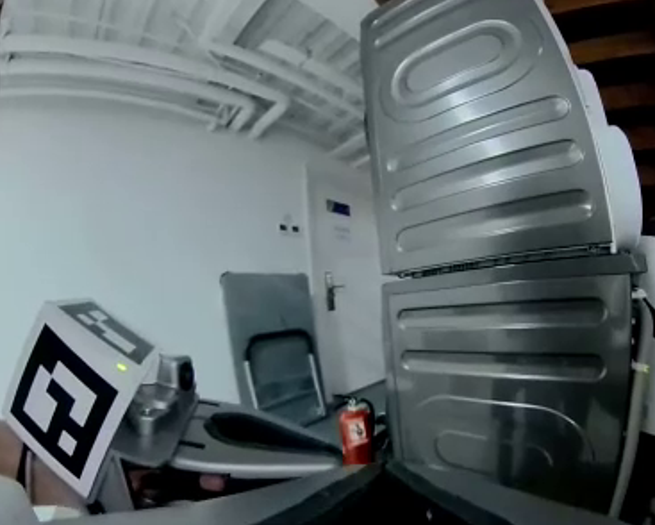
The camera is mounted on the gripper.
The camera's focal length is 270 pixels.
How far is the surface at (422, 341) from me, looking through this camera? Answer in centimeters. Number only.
52.6
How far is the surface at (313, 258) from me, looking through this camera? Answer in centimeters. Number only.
232.0
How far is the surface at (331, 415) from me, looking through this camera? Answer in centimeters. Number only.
185.2
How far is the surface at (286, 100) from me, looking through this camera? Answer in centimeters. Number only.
182.7
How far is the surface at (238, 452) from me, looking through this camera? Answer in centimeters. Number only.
12.3
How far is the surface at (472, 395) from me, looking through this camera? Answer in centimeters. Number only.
42.6
